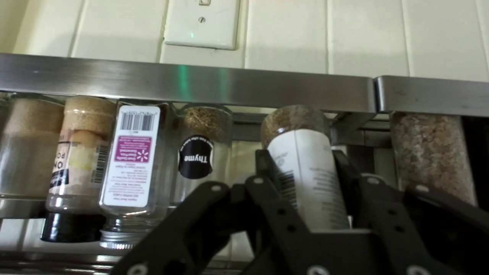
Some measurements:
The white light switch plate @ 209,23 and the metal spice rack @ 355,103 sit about 17.5 cm from each other.
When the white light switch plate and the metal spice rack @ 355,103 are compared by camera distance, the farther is the white light switch plate.
